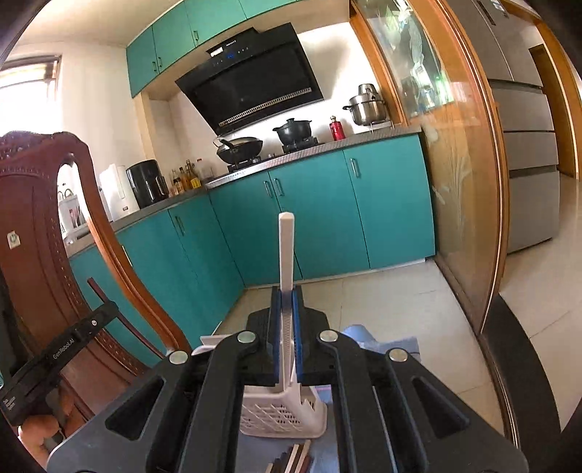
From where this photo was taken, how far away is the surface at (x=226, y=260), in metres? 1.385 m
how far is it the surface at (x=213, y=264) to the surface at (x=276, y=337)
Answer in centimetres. 125.1 cm
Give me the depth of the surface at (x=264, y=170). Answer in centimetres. 119.2 cm
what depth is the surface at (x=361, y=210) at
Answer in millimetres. 1147 mm
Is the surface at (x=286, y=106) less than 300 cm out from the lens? yes
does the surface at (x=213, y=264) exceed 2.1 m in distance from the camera no
